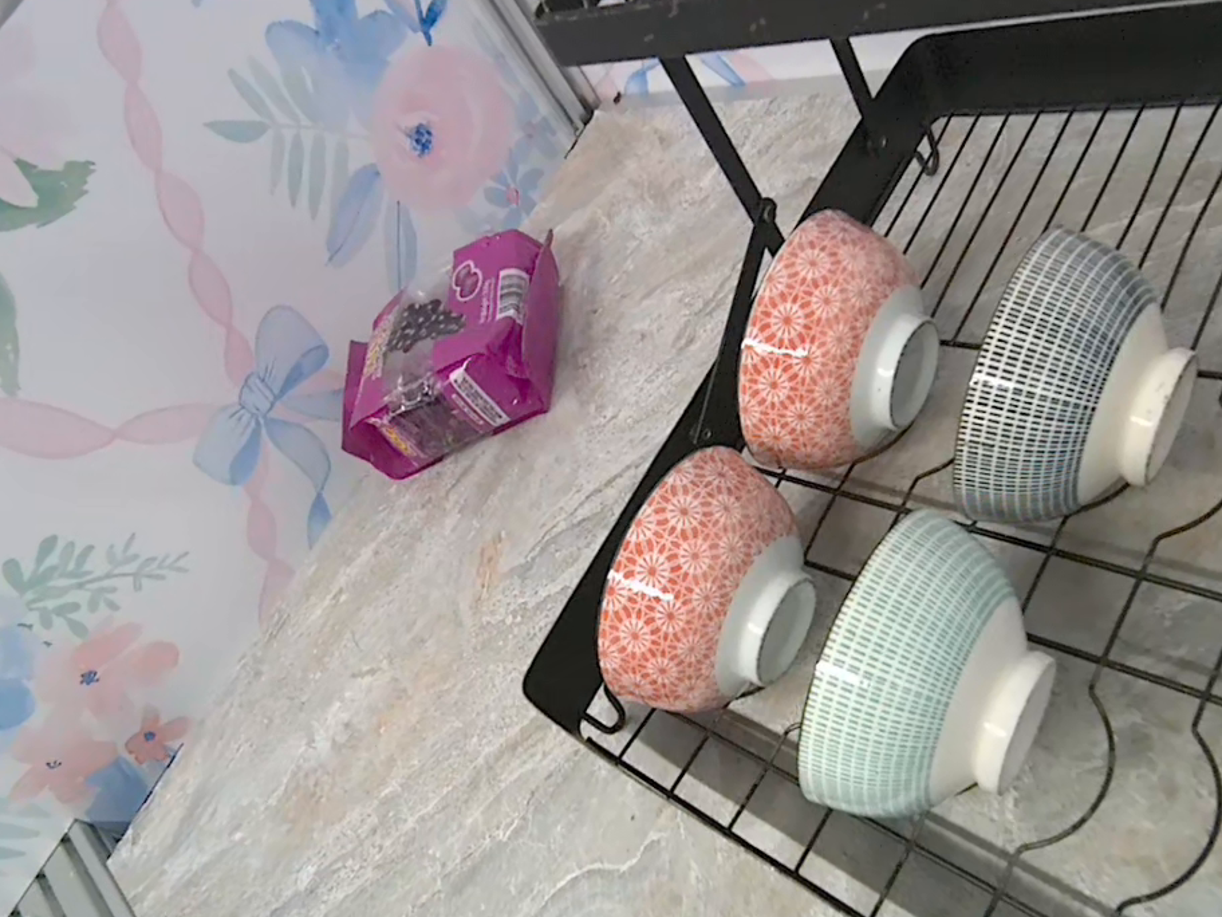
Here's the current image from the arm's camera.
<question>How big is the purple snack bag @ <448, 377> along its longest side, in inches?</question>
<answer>6.7</answer>
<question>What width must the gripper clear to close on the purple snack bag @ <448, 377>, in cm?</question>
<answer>12.0</answer>
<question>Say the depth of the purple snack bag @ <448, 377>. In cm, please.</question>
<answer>61.2</answer>
